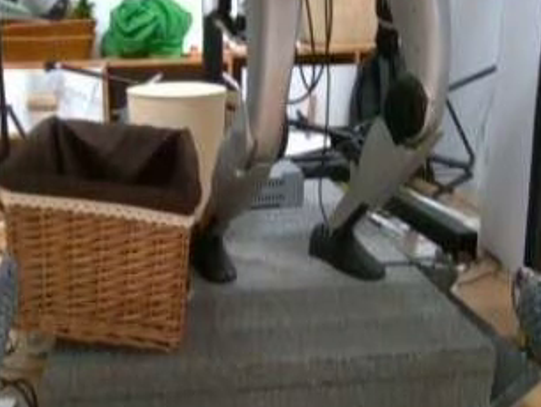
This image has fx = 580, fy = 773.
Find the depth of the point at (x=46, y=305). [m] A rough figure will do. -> 0.9
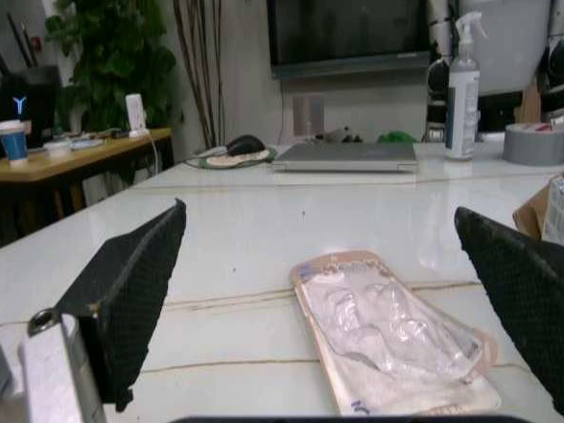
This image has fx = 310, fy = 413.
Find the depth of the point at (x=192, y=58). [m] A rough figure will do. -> 2.5
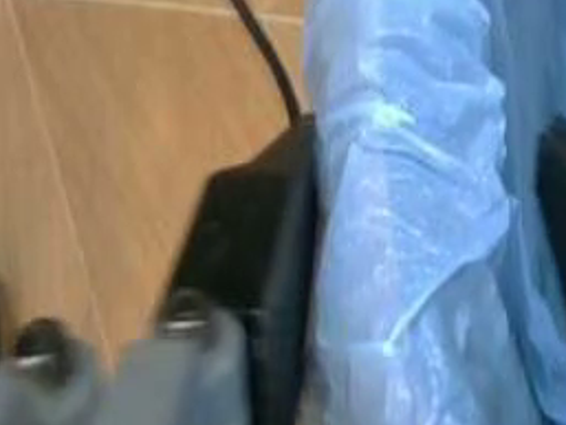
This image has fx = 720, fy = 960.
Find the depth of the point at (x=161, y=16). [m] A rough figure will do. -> 0.4
